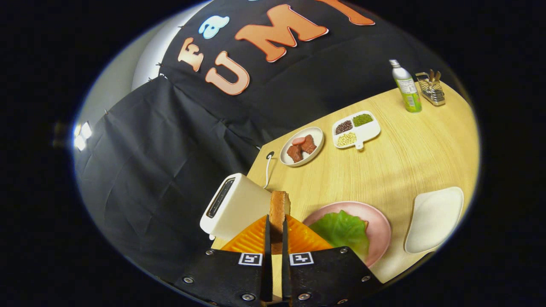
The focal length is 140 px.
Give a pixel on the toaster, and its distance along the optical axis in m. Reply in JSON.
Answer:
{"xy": [234, 207], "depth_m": 0.315}

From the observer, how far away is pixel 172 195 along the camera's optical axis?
0.706 metres

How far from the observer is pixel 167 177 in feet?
2.372

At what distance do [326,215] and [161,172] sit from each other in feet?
3.256

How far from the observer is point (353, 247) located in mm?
164

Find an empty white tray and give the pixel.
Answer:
(433, 219)

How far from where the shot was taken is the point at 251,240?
0.296 ft

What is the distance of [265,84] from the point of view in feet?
2.196

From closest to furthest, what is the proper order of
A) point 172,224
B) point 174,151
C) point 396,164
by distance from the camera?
point 396,164
point 172,224
point 174,151

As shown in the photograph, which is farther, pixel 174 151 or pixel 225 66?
pixel 174 151

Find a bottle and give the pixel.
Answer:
[406, 86]

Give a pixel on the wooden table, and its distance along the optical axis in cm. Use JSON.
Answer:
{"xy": [396, 162], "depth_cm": 22.9}

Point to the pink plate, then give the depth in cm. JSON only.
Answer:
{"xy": [377, 226], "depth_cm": 16.4}

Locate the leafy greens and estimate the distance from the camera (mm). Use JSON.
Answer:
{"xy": [341, 230], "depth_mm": 212}

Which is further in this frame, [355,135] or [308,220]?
[355,135]

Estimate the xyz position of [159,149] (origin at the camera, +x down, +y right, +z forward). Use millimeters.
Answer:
(-78, -837, 734)

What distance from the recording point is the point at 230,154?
1064 mm

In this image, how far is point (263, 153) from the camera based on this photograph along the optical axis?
2.525 ft

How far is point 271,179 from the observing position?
541 millimetres

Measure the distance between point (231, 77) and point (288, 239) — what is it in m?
0.929

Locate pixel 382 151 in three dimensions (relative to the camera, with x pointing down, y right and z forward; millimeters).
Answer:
(-21, 261, 275)

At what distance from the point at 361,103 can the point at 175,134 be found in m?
1.187

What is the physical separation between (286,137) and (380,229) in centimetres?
64.4
